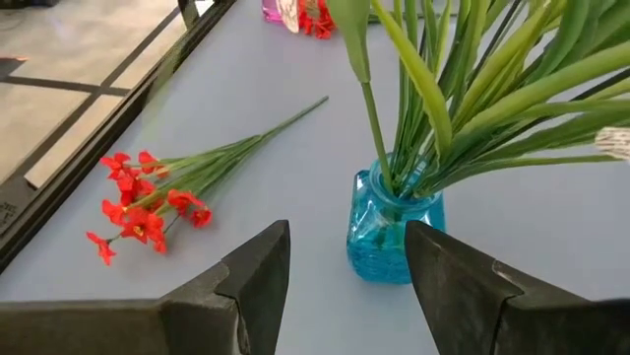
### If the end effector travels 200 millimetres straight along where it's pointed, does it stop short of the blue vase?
No.

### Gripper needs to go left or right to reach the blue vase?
Right.

